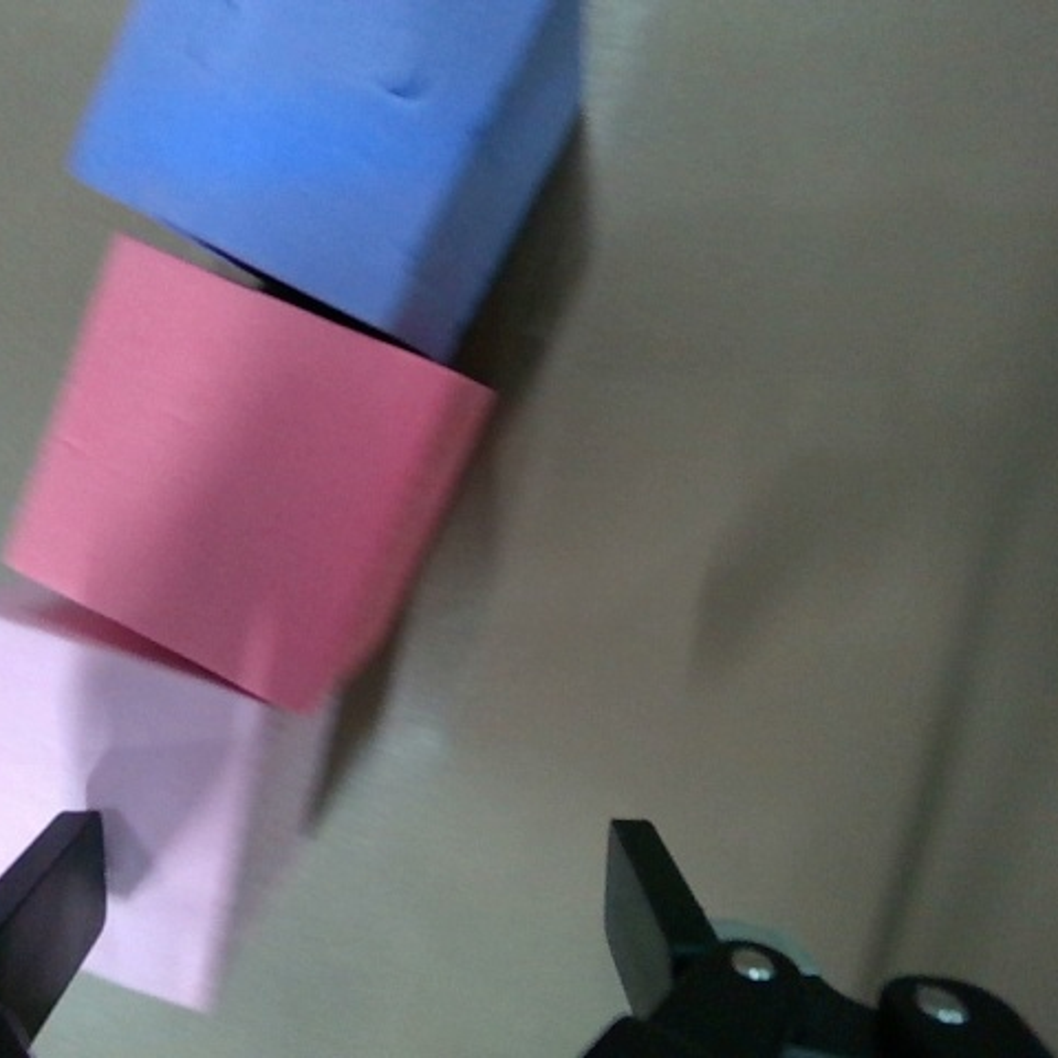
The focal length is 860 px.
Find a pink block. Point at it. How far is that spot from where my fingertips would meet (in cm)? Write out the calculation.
Where the fingertips would meet: at (356, 861), depth ≈ 16.4 cm
Pink block: at (250, 468), depth ≈ 13.8 cm
Forward = object depth - fingertip depth = 13.8 - 16.4 = -2.6 cm
Right of the fingertips ≈ -1.5 cm
Down from the fingertips ≈ -7.4 cm
Distance = √(forward² + right² + down²) = √((-2.6)² + (-1.5)² + (-7.4)²) = 8.0 cm
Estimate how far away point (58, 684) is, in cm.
14.4
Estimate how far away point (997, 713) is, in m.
0.193
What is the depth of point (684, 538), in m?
0.193
